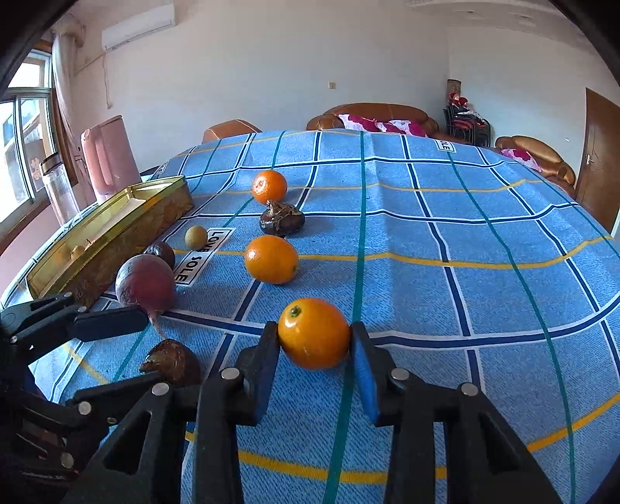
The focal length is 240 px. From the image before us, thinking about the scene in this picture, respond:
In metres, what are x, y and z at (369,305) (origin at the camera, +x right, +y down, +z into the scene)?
(0.038, 0.026, 0.155)

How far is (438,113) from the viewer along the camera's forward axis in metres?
2.992

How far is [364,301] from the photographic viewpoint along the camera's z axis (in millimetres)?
157

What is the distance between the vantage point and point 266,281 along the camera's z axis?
171 millimetres

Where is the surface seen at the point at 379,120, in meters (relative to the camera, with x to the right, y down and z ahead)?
(0.804, -1.765, 2.398)

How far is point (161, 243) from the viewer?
0.629 feet

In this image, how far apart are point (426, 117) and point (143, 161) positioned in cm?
364.9

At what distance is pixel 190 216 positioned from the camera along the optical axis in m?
0.301

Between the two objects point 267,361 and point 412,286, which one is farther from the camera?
point 412,286

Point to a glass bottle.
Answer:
[58, 186]

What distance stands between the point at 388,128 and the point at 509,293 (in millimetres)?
2661

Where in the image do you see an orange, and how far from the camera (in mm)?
[314, 333], 98 mm

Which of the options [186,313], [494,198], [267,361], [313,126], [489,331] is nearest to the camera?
[267,361]

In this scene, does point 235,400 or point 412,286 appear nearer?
point 235,400

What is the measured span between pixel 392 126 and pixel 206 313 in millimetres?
2842

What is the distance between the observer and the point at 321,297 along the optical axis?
0.166 meters

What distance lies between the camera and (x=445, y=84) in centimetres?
272.5

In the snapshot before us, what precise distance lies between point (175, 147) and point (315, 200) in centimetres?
248.5

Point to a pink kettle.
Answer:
(109, 155)

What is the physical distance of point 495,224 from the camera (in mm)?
212
